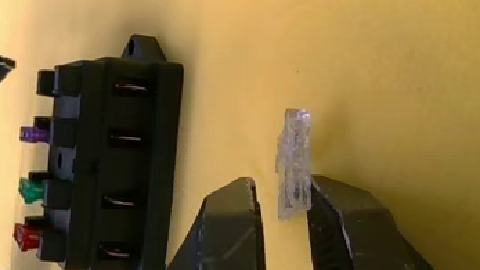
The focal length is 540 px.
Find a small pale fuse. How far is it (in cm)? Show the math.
Pixel: (292, 165)
Edges: (293, 108), (293, 216)
Size in the image = 216 - 108 = 108 px
Real size ~ 2.0 cm
Depth = focal length * real size / size in the image = 540 * 2.0 / 108 = 10.0 cm
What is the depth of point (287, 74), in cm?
12.0
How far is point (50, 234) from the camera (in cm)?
16.1
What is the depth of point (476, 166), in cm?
8.0
